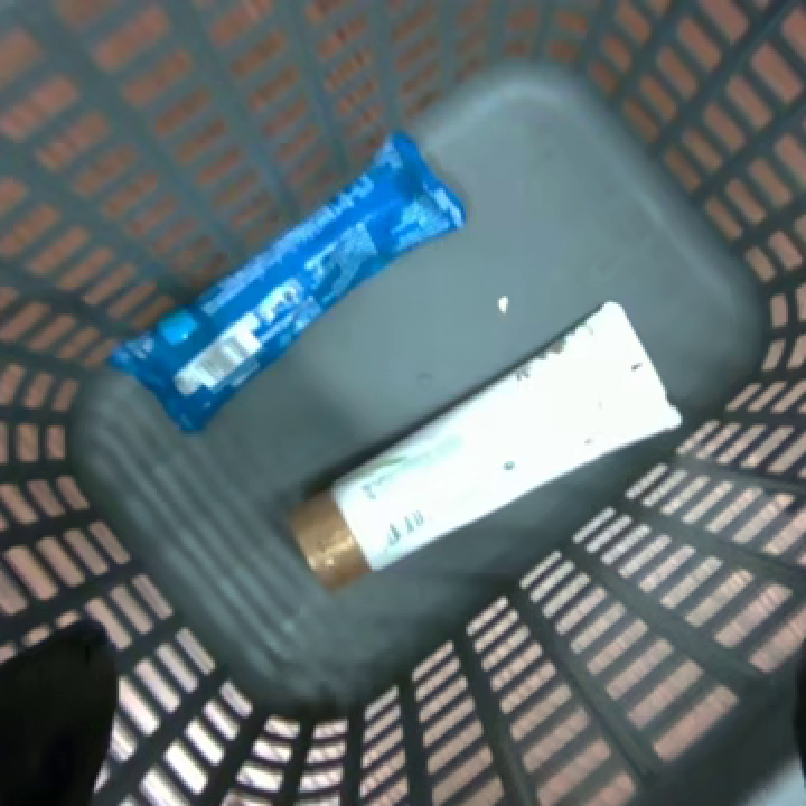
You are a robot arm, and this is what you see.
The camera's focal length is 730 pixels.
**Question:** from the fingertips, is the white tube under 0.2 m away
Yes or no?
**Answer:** No.

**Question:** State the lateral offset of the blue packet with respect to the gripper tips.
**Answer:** Left by 0.081 m.

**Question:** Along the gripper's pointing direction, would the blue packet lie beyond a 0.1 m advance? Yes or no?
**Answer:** Yes.

